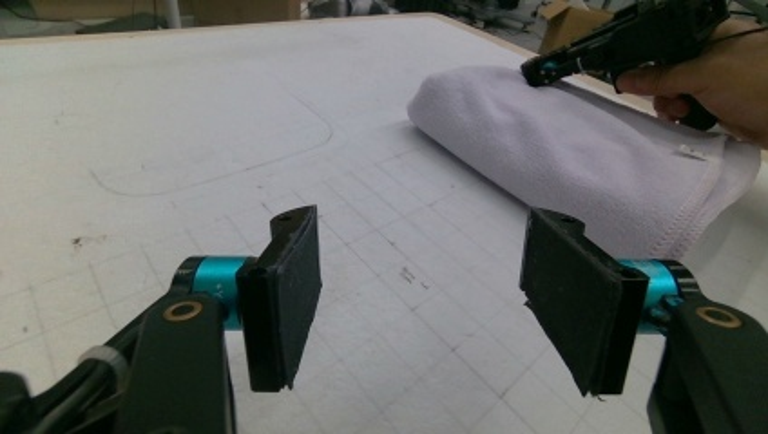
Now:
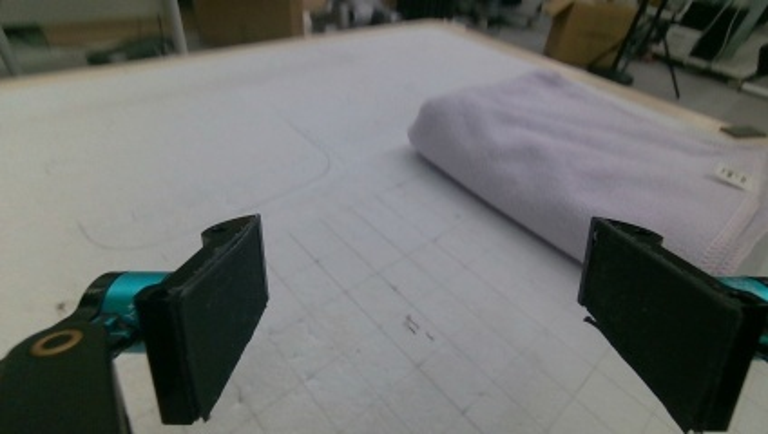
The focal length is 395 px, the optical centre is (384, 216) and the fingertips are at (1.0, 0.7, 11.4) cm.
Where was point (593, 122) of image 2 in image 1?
[580, 105]
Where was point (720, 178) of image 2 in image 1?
[684, 153]
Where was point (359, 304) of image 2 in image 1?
[359, 255]
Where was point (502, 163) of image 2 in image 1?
[496, 134]
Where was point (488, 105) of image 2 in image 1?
[484, 83]
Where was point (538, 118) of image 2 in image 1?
[530, 99]
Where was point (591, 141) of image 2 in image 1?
[578, 121]
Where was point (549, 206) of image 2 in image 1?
[538, 175]
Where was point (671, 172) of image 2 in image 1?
[645, 148]
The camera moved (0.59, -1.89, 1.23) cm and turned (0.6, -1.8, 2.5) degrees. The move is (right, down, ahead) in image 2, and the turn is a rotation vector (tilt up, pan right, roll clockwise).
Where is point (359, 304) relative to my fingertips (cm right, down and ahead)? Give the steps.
In image 1: (359, 255)
Lens distortion: small
Without the rotation = (359, 255) rotated by (-0.6, 1.8, -2.5) degrees = (373, 260)
Disparity in y = 260 - 304 = -44 px
Pixels from centre = 260 - 216 = 44 px
Depth = (focal length × move down - pixels from centre × move ahead) / disparity = (395 × (-1.89) - 44 × 1.23) / (-44) = (-746.55 - 54.12) / (-44) = -800.67 / (-44) = 18.2 cm
Right of the camera = (x - centre x) × depth / focal length = (359 - 384) × 18.2 / 395 = -1.2 cm
Down from the camera = (y - centre y) × depth / focal length = (304 - 216) × 18.2 / 395 = 4.1 cm
From the fingertips = (right, down, depth) - fingertips = (-1.2, 4.1, 18.2) - (1.0, 0.7, 11.4) = (-2.2, 3.4, 6.8) cm
If I closed now, would that point be between the fingertips? no
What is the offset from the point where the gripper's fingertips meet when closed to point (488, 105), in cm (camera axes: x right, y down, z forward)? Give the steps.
In image 1: (484, 83)
Lens distortion: small
Without the rotation = (484, 83) rotated by (-0.6, 1.8, -2.5) degrees = (491, 82)
Disparity in y = 82 - 105 = -23 px
Pixels from centre = 82 - 216 = -134 px
Depth = (focal length × move down - pixels from centre × move ahead) / disparity = (395 × (-1.89) - (-134) × 1.23) / (-23) = (-746.55 - (-164.82)) / (-23) = -581.73 / (-23) = 25.3 cm
Right of the camera = (x - centre x) × depth / focal length = (488 - 384) × 25.3 / 395 = 6.7 cm
Down from the camera = (y - centre y) × depth / focal length = (105 - 216) × 25.3 / 395 = -7.1 cm
From the fingertips = (right, down, depth) - fingertips = (6.7, -7.1, 25.3) - (1.0, 0.7, 11.4) = (5.7, -7.8, 13.9) cm
If I closed now, would that point be between the fingertips? no
